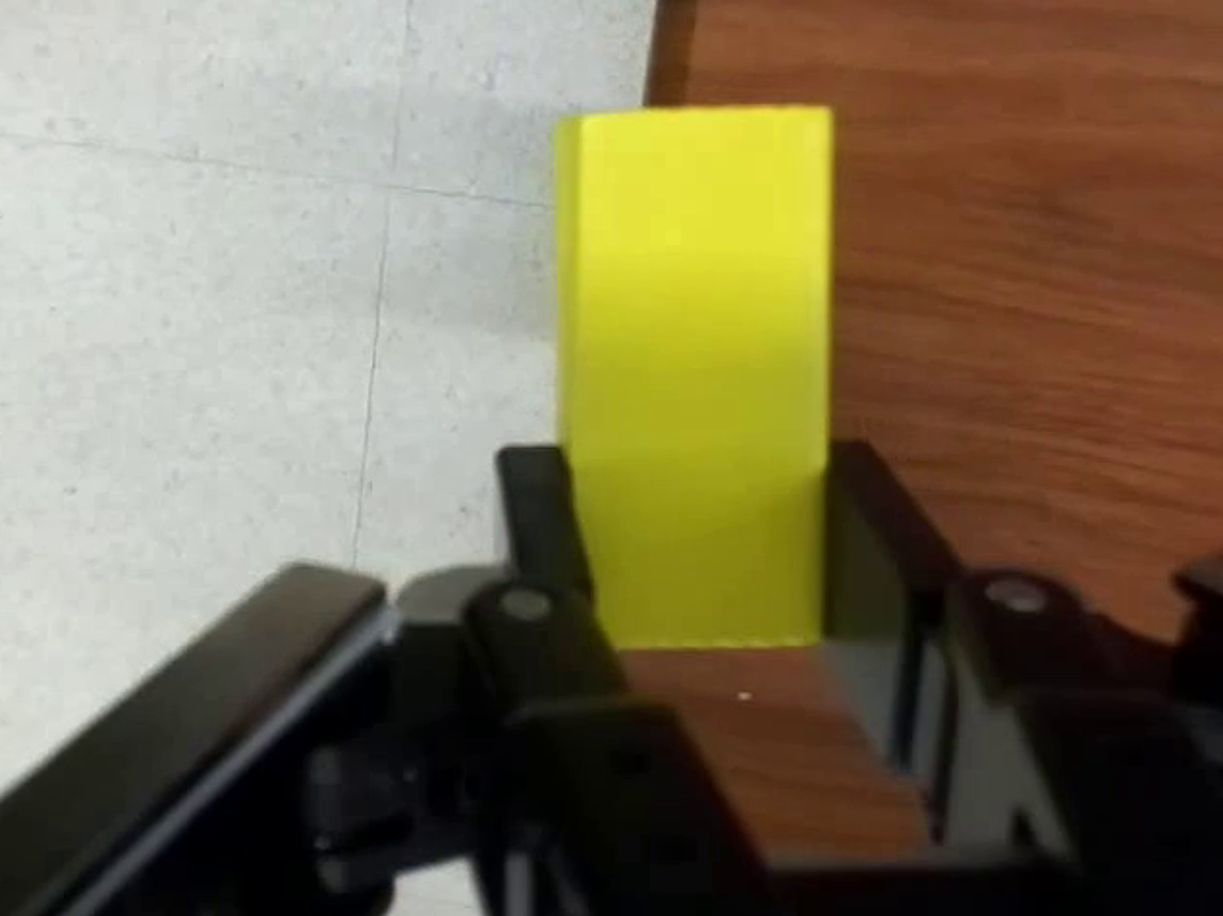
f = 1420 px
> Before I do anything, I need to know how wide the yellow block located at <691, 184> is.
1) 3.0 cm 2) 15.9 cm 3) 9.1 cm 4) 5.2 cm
1)
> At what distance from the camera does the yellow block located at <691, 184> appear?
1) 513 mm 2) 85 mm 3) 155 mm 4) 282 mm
3)
